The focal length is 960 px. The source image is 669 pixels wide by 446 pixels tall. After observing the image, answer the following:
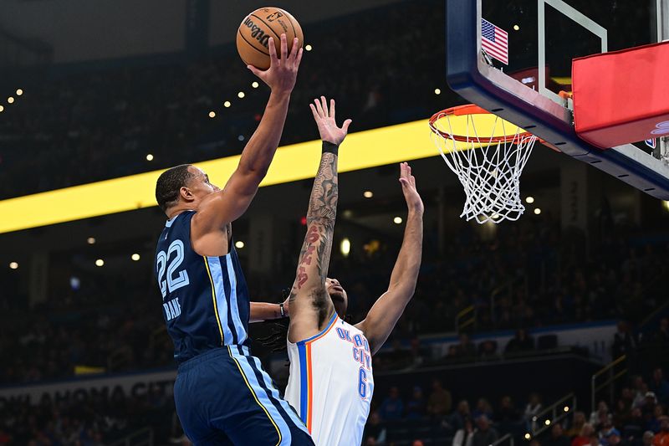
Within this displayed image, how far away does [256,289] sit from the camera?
2056 centimetres

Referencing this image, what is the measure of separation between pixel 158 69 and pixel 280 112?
1342cm

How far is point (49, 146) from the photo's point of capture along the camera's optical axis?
17.8 meters

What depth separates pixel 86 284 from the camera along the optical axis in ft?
82.3

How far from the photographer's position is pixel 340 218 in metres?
23.3

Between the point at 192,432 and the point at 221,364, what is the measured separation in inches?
11.1

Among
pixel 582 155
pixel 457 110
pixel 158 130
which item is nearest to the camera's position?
pixel 582 155

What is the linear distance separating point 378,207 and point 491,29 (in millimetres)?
18077

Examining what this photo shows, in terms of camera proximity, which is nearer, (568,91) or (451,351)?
(568,91)

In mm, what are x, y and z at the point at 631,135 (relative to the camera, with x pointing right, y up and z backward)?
(1512, 446, -4859)

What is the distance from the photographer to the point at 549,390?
14.4 metres

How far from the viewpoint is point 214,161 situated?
16391mm

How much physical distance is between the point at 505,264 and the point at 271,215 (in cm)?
655

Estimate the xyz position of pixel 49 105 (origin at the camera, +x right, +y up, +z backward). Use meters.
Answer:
(-5.06, 2.08, -16.98)

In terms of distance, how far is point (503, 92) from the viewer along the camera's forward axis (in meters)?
4.45

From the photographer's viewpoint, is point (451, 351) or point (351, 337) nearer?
point (351, 337)

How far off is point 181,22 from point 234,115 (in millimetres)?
1762

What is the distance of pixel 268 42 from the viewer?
3.77 metres

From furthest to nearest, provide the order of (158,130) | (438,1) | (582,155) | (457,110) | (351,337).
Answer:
(158,130), (438,1), (457,110), (582,155), (351,337)

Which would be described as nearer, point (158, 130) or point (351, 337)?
point (351, 337)

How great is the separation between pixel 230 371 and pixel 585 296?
43.4 feet

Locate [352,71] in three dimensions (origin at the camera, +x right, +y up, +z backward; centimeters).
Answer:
(29, 247, -1560)

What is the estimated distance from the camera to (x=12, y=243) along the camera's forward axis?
79.1 feet
